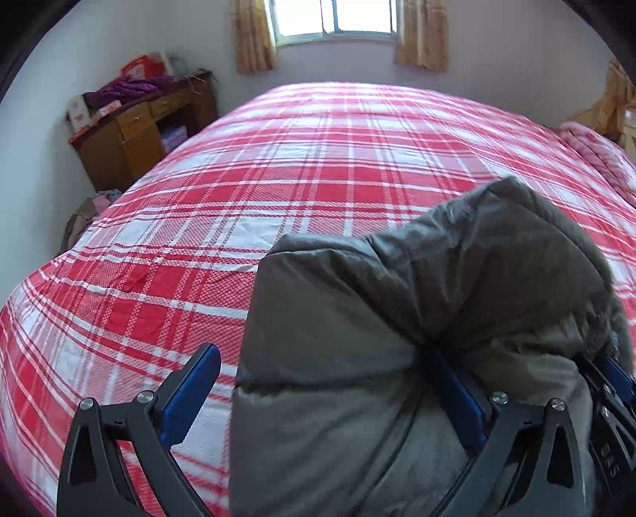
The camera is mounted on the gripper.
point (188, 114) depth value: 1461mm
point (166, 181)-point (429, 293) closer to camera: point (429, 293)
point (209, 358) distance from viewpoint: 99mm
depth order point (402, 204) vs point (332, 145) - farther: point (332, 145)
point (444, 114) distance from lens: 494mm
